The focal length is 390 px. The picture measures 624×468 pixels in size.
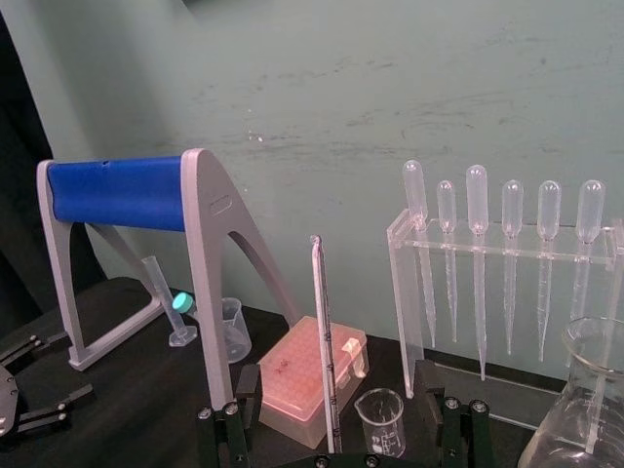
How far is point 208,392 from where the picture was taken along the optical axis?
0.456 m

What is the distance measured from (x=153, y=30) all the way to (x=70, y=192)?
0.512 m

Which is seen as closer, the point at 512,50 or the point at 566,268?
the point at 512,50

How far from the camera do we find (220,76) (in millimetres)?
757

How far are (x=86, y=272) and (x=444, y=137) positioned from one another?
1130 mm

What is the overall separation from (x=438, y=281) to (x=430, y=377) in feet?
1.711

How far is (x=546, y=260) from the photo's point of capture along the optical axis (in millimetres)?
281

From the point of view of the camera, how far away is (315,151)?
0.719 m

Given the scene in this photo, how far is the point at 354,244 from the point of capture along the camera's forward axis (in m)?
0.770

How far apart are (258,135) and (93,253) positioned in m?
0.802

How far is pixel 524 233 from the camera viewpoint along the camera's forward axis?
283 millimetres

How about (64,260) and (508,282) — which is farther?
(64,260)

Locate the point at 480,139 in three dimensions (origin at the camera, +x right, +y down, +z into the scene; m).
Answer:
(0.238, -0.145, 0.553)

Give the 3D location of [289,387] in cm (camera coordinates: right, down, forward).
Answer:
(-2.5, 13.9, 36.2)

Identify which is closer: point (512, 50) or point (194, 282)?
point (194, 282)

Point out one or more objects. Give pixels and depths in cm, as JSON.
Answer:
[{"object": "flask", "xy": [585, 389], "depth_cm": 22.1}]

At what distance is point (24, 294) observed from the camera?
0.877 m

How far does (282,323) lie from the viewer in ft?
1.801
